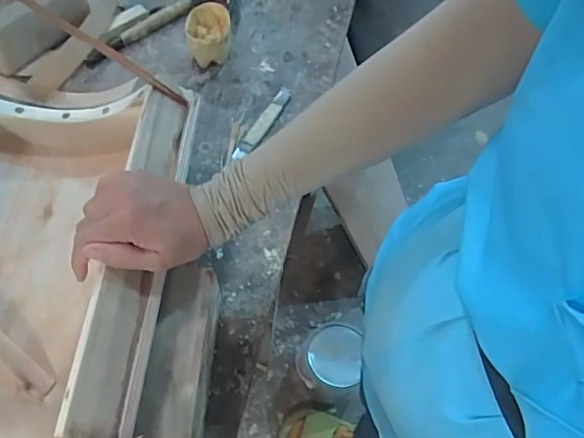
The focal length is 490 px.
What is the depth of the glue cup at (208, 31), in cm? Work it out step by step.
Edge pixels: (207, 2), (207, 68)
True size ~ 8.5 cm
Size in pixels = 68 - 2 = 66 px
Depth = focal length * true size / size in pixels = 490 * 8.5 / 66 = 63.1 cm
